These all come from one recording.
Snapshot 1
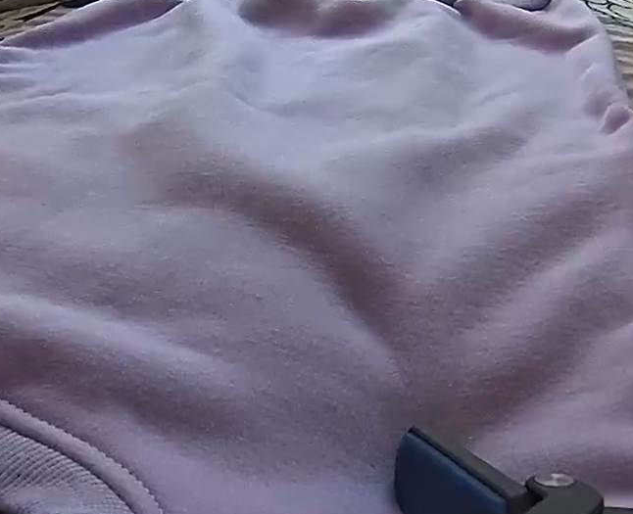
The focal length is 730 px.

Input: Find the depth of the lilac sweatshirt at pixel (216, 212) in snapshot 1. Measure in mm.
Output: 212 millimeters
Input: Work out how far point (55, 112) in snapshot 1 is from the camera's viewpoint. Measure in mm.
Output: 296 millimeters
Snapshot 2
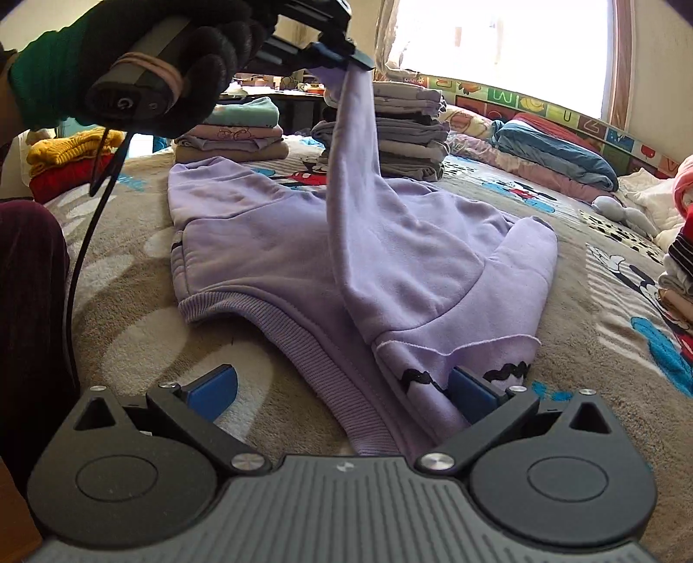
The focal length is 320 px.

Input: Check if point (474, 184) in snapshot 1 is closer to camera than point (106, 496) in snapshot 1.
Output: No
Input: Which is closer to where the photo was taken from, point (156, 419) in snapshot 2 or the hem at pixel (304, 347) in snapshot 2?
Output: Point (156, 419) in snapshot 2
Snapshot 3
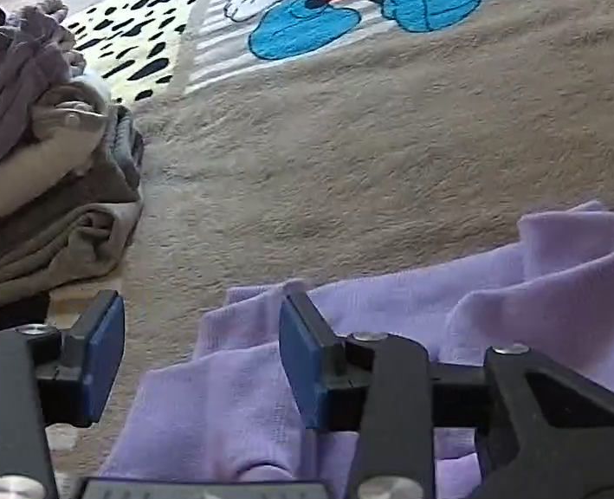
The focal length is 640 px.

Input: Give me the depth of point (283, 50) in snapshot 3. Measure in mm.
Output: 443 millimeters
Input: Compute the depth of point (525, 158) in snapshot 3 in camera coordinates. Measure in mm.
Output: 287 millimeters
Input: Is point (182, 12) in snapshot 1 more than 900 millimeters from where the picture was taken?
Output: No
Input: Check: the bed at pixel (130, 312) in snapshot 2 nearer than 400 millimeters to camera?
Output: Yes
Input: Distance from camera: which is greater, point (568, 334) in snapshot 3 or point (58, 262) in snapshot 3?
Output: Point (58, 262) in snapshot 3
